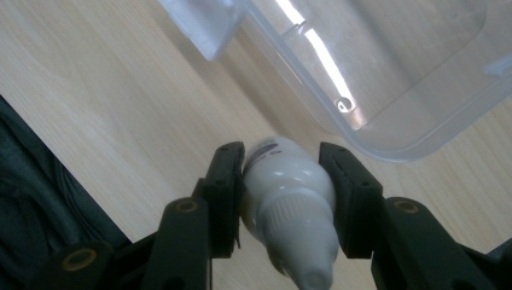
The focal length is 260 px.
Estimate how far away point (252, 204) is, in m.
0.082
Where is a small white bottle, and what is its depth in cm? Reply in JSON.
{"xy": [289, 199], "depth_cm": 7.3}
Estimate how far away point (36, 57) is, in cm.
23.5
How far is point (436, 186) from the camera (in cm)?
25.5
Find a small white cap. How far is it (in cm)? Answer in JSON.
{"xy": [300, 235], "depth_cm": 6.5}
